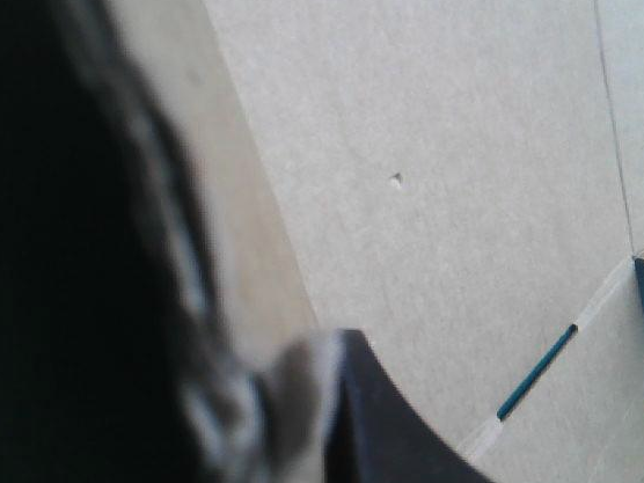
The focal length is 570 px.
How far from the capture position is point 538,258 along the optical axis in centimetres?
20.7

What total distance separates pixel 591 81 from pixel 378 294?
0.139 meters

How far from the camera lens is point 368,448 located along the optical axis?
0.076 m

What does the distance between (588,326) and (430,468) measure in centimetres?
19.0

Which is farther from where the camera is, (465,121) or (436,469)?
(465,121)

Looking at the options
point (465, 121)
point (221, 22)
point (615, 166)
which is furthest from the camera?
point (615, 166)

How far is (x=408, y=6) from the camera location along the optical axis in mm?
156

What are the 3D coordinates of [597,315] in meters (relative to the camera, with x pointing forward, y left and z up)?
(0.240, -0.114, -0.031)

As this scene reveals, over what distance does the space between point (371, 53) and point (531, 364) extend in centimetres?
12.7

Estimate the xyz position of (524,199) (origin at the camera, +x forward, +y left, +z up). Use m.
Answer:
(0.200, -0.070, 0.015)

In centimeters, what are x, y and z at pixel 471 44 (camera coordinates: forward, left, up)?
(17.5, -4.6, 6.1)

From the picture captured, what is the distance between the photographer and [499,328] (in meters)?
0.194

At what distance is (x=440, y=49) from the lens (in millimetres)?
166

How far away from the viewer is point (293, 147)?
0.439 feet

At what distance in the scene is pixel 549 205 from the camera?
0.692 ft

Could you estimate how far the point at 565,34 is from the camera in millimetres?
211

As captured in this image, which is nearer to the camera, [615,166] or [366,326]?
[366,326]

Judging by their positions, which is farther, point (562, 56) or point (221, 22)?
point (562, 56)

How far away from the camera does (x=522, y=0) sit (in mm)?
192

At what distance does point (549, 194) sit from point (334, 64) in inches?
4.33

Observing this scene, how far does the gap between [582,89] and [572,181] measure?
0.036 metres

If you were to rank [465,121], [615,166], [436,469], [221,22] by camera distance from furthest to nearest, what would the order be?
[615,166] > [465,121] > [221,22] > [436,469]

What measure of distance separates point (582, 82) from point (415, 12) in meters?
0.097
